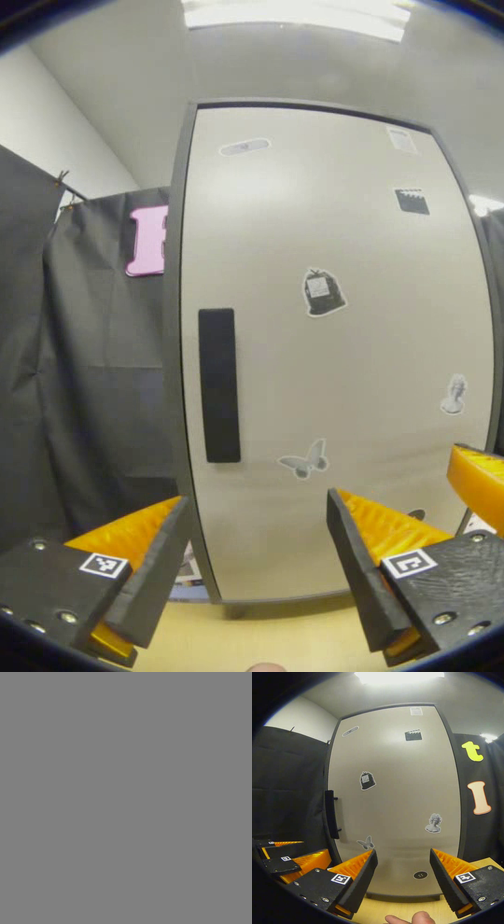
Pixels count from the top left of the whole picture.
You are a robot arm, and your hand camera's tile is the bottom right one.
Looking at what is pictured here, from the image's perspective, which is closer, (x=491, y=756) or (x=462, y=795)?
(x=462, y=795)

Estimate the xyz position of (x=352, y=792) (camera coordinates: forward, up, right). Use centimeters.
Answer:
(29.8, 1.7, -7.1)

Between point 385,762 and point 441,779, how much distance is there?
5.74 inches

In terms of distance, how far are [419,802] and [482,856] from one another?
0.948m

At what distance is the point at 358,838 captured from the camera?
0.289 metres

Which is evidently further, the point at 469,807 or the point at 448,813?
the point at 469,807

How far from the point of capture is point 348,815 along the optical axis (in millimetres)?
300

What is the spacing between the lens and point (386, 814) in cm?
26.5

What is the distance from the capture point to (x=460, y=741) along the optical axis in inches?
29.80

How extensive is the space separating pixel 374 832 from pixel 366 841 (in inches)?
1.59

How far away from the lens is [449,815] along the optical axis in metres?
0.214

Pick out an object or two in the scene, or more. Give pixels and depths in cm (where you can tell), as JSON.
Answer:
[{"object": "cabinet door", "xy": [395, 801], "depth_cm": 25.9}, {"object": "tabletop", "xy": [402, 910]}]

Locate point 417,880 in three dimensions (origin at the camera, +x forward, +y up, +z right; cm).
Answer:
(23.5, -28.0, 10.0)

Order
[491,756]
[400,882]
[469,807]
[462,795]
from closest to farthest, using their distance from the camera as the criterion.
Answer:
[462,795]
[400,882]
[491,756]
[469,807]

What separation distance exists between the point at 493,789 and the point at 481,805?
19.8 centimetres

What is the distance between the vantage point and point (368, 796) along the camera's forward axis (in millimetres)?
282

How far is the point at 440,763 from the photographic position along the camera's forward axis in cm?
22.5

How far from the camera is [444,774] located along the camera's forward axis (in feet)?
0.725
